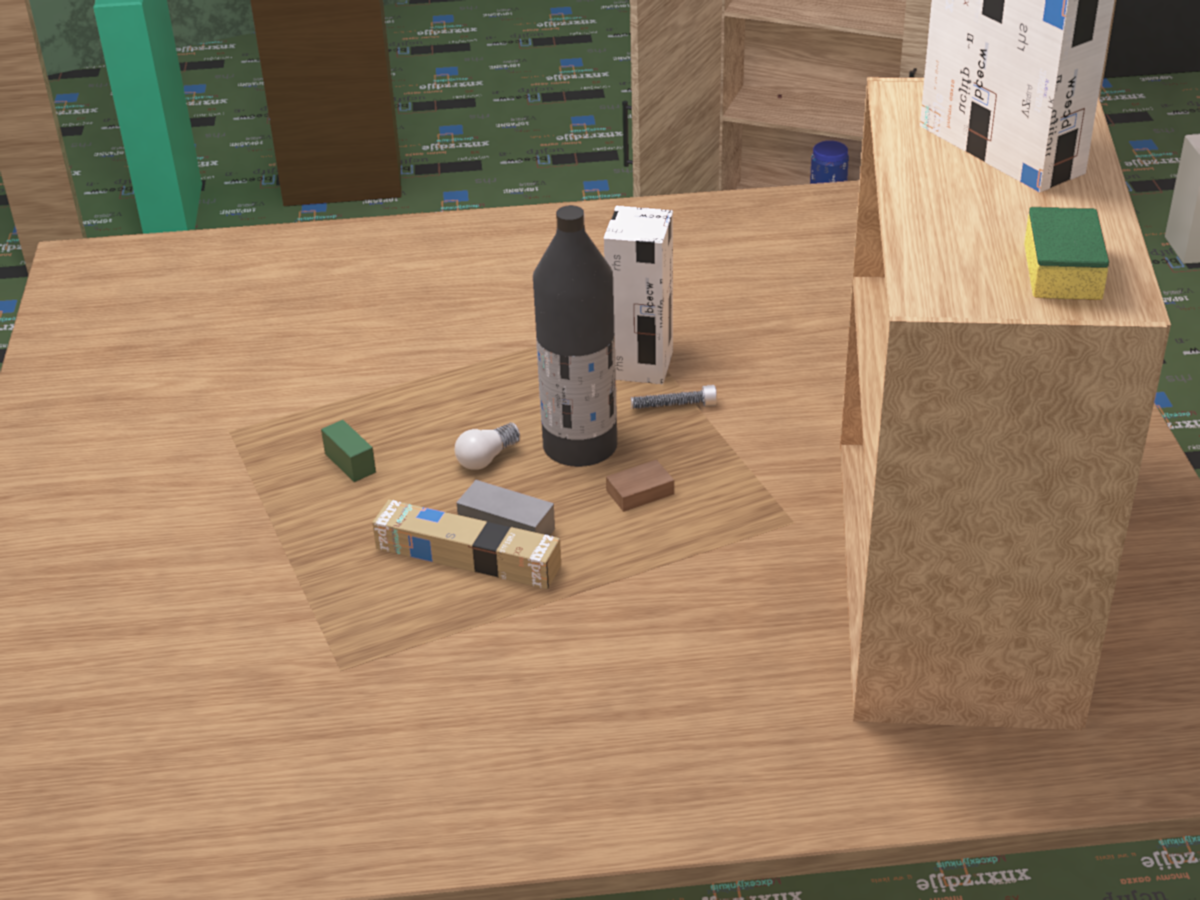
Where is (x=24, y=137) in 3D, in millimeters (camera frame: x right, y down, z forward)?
(-1147, -623, 3459)

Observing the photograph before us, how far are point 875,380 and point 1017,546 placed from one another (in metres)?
0.262

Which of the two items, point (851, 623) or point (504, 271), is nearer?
point (851, 623)

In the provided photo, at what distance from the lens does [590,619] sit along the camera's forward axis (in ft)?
5.904

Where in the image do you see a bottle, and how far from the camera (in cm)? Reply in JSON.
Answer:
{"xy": [575, 346], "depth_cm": 189.4}

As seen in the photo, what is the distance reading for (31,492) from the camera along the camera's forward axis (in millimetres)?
1989

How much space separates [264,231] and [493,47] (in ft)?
7.150

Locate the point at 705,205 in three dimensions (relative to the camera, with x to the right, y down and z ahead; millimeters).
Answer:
(149, -346, 2455)

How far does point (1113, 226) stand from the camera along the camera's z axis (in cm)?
149.5

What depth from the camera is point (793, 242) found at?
7.777 feet

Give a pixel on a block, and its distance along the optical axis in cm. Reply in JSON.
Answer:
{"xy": [640, 485], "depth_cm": 193.4}

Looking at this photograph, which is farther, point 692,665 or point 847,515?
point 847,515

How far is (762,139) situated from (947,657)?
2355mm

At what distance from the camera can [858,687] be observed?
1649 mm

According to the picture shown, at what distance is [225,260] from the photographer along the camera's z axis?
7.788ft

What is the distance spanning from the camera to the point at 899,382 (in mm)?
1427

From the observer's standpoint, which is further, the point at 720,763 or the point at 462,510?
the point at 462,510

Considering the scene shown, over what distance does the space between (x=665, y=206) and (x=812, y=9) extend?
120.5 cm

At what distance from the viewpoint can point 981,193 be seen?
1.545 metres
